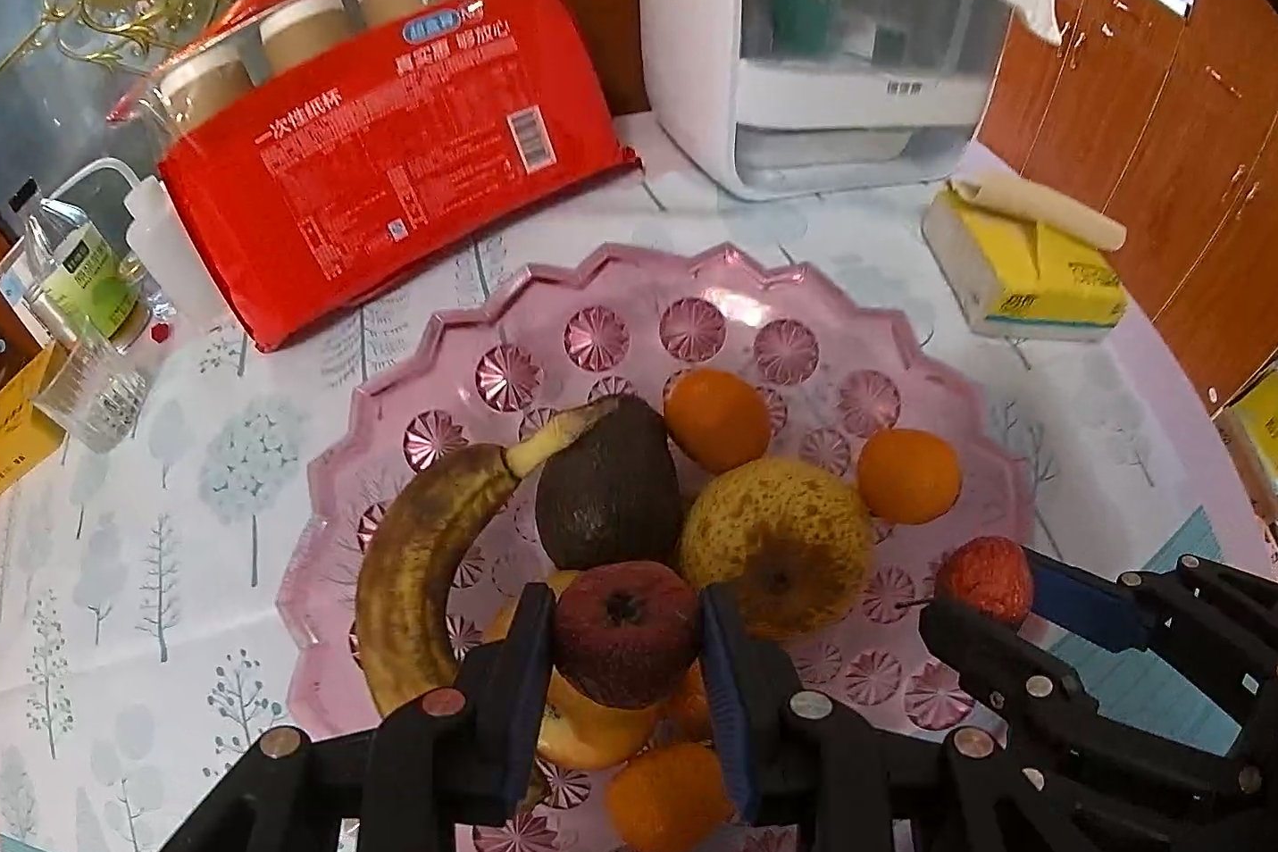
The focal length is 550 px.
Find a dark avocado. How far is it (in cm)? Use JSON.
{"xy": [607, 483], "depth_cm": 19.5}
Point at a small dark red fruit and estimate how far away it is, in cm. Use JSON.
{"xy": [627, 644], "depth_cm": 10.2}
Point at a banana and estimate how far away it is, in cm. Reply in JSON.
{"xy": [414, 555], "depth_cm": 17.1}
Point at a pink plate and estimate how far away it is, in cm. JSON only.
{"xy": [800, 304], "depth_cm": 22.4}
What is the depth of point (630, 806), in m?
0.14
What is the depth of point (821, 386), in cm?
22.7
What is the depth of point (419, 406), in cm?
21.5
